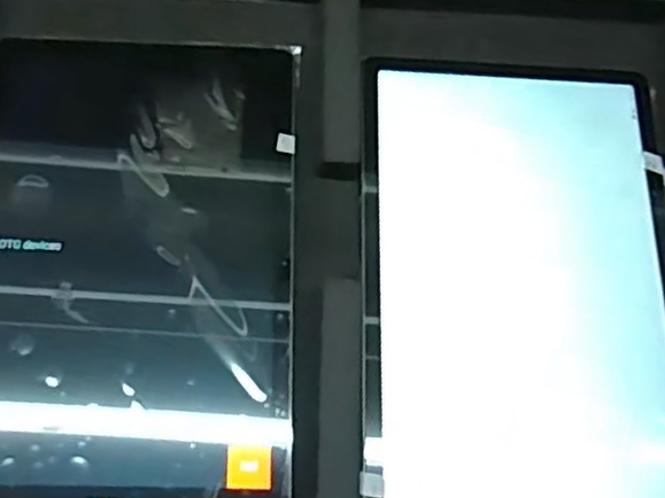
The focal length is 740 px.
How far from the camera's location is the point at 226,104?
0.407 meters

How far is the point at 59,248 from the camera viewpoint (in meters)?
0.369

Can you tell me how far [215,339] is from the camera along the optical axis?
1.181ft

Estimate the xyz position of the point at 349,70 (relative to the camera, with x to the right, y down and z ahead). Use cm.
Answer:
(0.8, -9.8, 40.5)

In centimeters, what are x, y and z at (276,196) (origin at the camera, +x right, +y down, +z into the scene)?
(-3.1, -2.8, 38.7)

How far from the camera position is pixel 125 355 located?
35.3 cm

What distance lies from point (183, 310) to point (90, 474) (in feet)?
0.284

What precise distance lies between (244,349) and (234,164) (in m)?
0.100

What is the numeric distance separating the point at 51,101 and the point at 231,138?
0.327 feet

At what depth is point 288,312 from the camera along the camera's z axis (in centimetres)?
37.0

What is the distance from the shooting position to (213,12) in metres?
0.430

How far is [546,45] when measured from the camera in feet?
1.525

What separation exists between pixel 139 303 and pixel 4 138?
11.7 centimetres

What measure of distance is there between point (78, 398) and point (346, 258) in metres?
0.149

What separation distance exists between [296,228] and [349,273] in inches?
1.40

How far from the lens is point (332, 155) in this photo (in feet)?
1.289

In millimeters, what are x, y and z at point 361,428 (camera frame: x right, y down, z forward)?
(12, 86, 360)

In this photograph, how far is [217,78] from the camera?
41.3cm
